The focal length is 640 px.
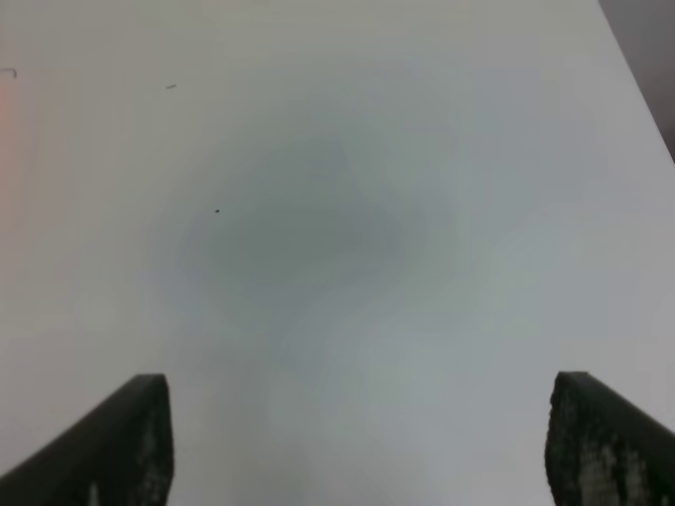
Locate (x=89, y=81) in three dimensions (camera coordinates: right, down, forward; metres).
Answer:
(-0.190, -0.131, 0.492)

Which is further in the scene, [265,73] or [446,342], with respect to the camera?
[265,73]

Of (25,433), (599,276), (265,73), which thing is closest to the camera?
(25,433)

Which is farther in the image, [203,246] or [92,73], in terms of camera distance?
[92,73]

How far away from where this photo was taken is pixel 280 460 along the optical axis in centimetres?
35.0

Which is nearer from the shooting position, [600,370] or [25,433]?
[25,433]

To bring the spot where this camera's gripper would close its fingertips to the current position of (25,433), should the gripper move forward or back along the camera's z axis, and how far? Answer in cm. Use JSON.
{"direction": "back", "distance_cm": 2.6}

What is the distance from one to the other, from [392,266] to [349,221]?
4.3cm

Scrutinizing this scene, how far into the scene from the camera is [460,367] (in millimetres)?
375

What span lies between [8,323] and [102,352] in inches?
2.49

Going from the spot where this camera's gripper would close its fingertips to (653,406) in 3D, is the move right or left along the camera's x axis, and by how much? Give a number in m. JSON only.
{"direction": "right", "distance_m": 0.047}

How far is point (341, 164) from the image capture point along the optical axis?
45.0cm

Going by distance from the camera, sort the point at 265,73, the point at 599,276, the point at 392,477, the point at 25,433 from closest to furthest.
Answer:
the point at 25,433
the point at 392,477
the point at 599,276
the point at 265,73

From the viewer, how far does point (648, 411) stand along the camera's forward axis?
10.4 centimetres

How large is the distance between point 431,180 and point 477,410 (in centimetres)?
16.0

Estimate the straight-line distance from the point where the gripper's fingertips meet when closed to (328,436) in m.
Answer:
0.25

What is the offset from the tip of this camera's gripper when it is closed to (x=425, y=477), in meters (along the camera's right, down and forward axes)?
(0.043, 0.089, 0.225)

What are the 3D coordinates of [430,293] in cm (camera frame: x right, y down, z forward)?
(5.7, 2.5, 39.9)

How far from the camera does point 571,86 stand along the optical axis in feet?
1.58

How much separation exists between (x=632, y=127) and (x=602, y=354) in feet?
0.59

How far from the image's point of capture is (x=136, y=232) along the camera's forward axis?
424mm

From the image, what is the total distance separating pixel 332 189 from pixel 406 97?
99 millimetres

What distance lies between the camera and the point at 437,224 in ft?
1.39

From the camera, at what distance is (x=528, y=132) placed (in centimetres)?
46.2

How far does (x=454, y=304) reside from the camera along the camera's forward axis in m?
0.40

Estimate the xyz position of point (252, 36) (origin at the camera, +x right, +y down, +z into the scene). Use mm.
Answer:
(-69, -173, 514)

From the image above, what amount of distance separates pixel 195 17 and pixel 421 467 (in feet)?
1.28
